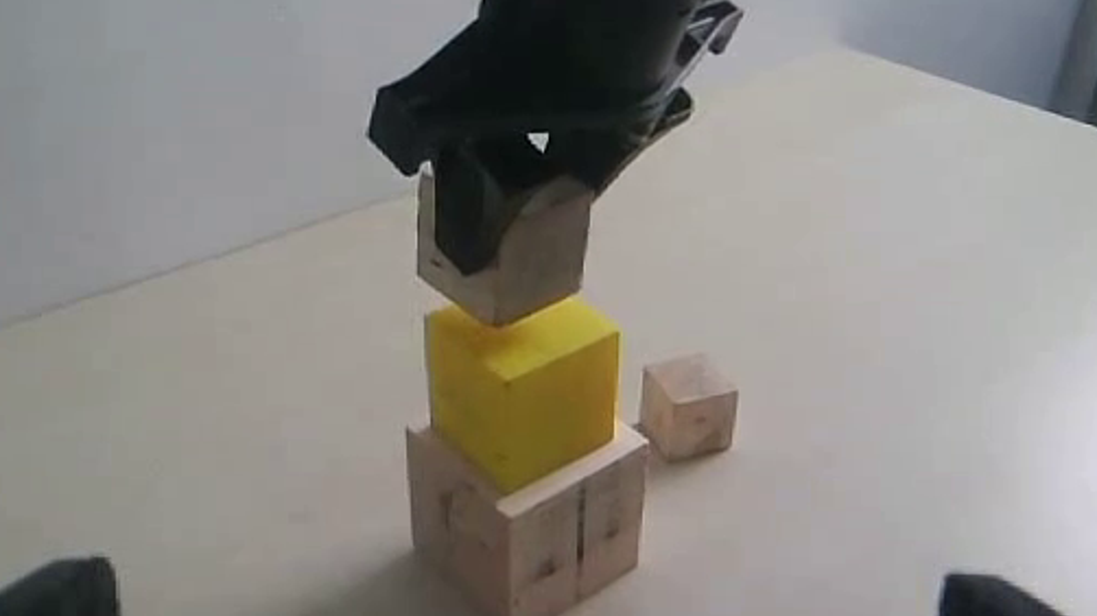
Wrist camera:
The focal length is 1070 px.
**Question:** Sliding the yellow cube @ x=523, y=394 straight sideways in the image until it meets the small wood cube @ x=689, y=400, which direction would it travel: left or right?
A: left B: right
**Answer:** B

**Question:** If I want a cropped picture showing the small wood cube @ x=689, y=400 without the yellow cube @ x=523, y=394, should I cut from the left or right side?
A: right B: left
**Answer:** B

